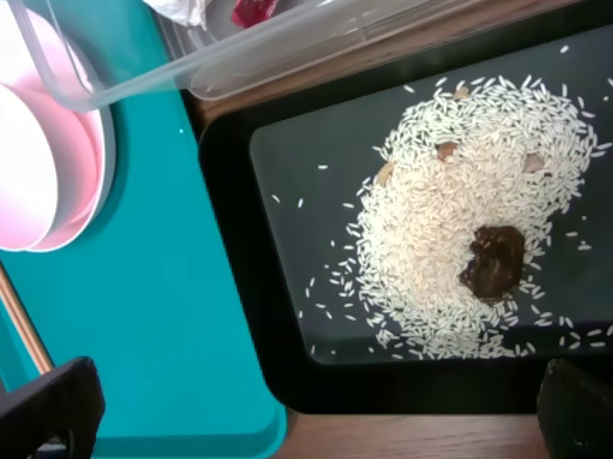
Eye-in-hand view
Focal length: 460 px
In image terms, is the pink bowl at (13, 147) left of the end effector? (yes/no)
yes

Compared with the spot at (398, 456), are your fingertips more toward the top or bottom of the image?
The fingertips are closer to the top edge than the spot at (398, 456).

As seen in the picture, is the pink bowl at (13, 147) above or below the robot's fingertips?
The pink bowl at (13, 147) appears above the robot's fingertips in the picture.

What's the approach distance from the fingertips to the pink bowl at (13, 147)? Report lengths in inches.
10.9 inches more.

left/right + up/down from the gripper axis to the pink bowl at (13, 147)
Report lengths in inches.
Go 9.6 inches left and 1.2 inches down.

